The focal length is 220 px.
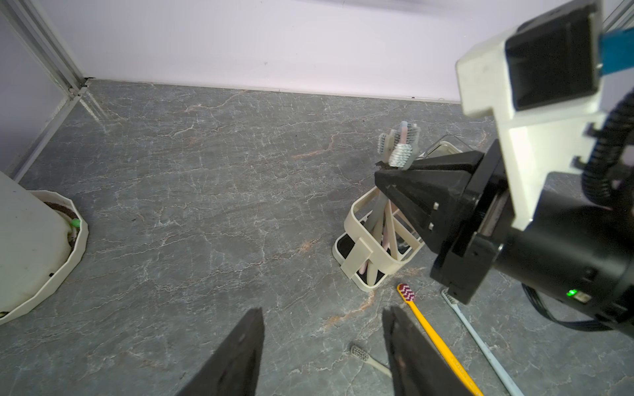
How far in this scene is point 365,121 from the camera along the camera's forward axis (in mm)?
509

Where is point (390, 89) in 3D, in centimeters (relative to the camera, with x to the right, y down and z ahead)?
(18.9, -26.3, 59.3)

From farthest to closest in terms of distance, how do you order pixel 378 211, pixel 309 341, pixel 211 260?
pixel 211 260, pixel 309 341, pixel 378 211

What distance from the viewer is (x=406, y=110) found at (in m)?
0.555

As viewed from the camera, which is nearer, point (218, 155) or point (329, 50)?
point (218, 155)

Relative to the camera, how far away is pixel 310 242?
33.8cm

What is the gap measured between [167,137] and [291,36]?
0.316 meters

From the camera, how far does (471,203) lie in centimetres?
13.1

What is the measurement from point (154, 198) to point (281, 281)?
0.230 m

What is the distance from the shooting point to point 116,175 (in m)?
0.351

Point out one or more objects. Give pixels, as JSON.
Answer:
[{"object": "cream-white three-compartment toothbrush holder", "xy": [356, 212]}]

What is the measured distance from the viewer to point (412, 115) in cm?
55.0

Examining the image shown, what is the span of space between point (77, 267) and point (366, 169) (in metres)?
0.444

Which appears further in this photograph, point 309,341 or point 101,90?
point 101,90

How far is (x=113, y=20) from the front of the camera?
1.383ft

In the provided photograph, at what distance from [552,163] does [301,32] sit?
50.0 cm

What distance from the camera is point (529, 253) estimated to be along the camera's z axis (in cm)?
11.8

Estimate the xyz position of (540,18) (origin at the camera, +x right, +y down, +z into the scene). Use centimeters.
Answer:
(8.8, -6.6, 8.9)
